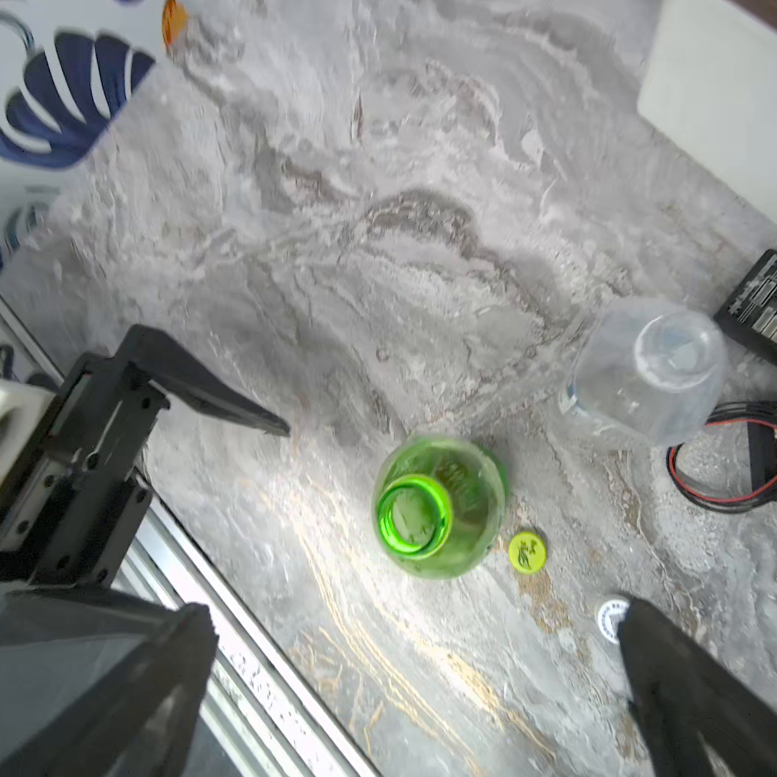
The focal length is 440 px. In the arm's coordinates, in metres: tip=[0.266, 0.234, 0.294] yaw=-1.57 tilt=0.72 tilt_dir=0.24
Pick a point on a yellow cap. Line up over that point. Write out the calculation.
Yellow cap: pixel (526, 551)
Where the gripper would land: (489, 527)
Offset right in the picture: about 0.029 m
Offset up in the picture: about -0.016 m
Picture right, in the arm's axes = (cos(yaw), sin(yaw)) = (cos(-1.57), sin(-1.57)) = (0.001, -1.000)
Picture up, in the arm's axes = (-sin(yaw), cos(yaw)) = (1.000, 0.001)
Move = offset right * picture right + offset up * picture up = 0.029 * (0.001, -1.000) + (-0.016) * (1.000, 0.001) = (-0.016, -0.029) m
New position = tip + move = (0.266, 0.234) + (-0.016, -0.029) = (0.250, 0.205) m
Distance to move = sqrt((-0.016)^2 + (-0.029)^2) = 0.033 m
Lined up already (within 0.02 m)? 0.033 >= 0.02, so no
